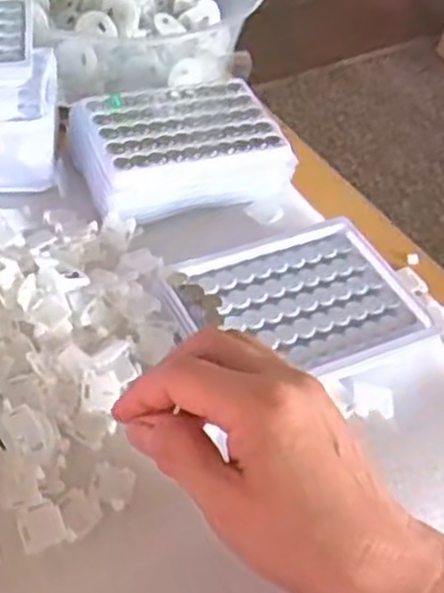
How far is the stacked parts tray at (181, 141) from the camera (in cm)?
49.3
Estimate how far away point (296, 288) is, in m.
0.413
